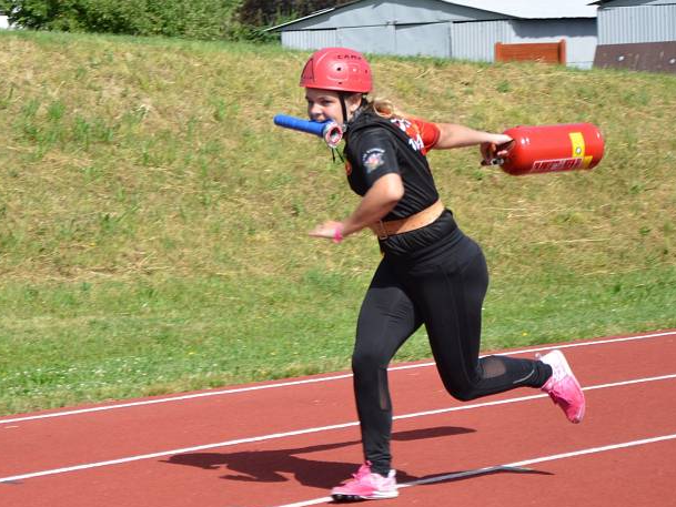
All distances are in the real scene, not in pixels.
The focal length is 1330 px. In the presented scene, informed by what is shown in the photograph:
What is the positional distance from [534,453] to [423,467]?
711 mm

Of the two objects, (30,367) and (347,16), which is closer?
(30,367)

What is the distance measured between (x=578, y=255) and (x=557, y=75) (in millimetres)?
8010

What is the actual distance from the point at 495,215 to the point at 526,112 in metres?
4.48

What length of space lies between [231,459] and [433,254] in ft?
7.03

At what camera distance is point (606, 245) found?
21.2 meters

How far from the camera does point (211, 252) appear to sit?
18.6m

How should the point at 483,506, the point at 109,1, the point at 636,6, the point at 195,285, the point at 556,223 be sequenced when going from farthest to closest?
the point at 636,6 > the point at 109,1 > the point at 556,223 > the point at 195,285 > the point at 483,506

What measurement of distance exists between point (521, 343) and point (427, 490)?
6.05 m

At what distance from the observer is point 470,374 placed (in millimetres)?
6842

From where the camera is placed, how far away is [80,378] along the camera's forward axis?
1142cm

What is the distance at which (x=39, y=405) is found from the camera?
398 inches

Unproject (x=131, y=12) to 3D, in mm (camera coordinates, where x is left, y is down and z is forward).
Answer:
(4506, -5257, 28866)

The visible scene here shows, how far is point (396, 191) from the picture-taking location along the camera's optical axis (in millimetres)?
6216

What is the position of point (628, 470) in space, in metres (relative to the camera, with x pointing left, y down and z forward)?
(-1.57, 1.17, 7.21)

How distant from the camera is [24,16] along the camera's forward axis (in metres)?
28.9

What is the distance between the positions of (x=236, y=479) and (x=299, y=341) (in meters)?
6.47

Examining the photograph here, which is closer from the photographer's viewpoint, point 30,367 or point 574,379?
point 574,379

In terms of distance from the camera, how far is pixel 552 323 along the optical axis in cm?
1448

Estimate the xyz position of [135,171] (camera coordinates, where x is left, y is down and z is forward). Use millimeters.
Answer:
(3065, -1246, 20084)

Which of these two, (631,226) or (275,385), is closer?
(275,385)

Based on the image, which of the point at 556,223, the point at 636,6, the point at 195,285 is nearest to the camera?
the point at 195,285

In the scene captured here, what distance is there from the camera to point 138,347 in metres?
13.7
